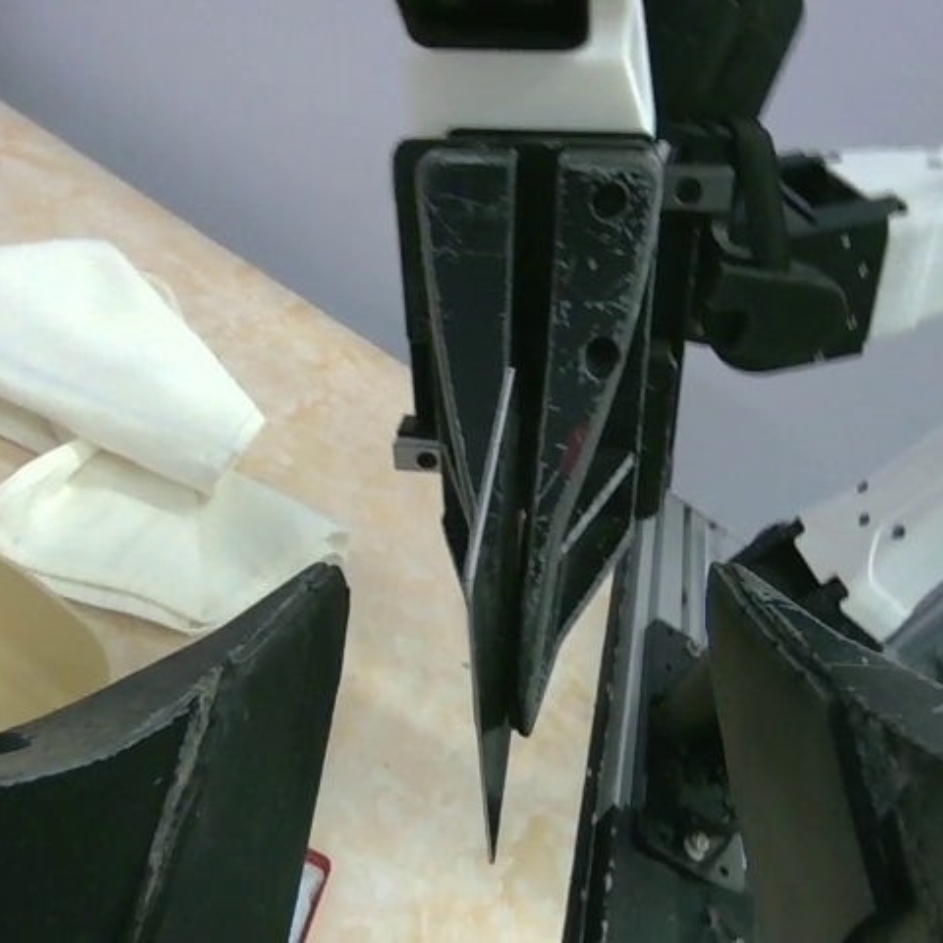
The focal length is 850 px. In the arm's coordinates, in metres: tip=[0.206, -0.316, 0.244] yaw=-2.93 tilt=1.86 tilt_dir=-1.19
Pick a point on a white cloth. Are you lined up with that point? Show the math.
White cloth: pixel (32, 332)
Where the gripper would land if lowered straight down: below the image
Gap right in the image ≈ -0.193 m
Gap up in the image ≈ 0.303 m
Image right, in the arm's axes = (cos(yaw), sin(yaw)) = (cos(-2.93), sin(-2.93)) = (-0.978, -0.210)
Image up, in the arm's axes = (-sin(yaw), cos(yaw)) = (0.210, -0.978)
Move = gap right × image right + gap up × image up = -0.193 × (-0.978, -0.210) + 0.303 × (0.210, -0.978) = (0.252, -0.256) m
Goal = tip + move = (0.206, -0.316) + (0.252, -0.256) = (0.458, -0.572) m
Distance to move = √(0.252² + (-0.256)²) = 0.359 m
Lined up (within 0.02 m)? 0.359 ≥ 0.02, so no
